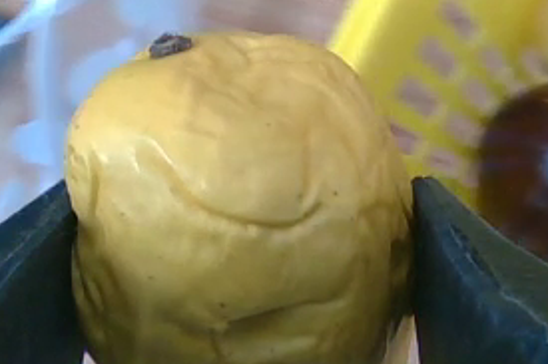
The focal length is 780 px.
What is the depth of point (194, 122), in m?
0.113
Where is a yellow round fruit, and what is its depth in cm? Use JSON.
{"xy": [240, 180], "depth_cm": 10.9}
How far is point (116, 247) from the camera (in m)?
0.111
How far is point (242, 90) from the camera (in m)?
0.119
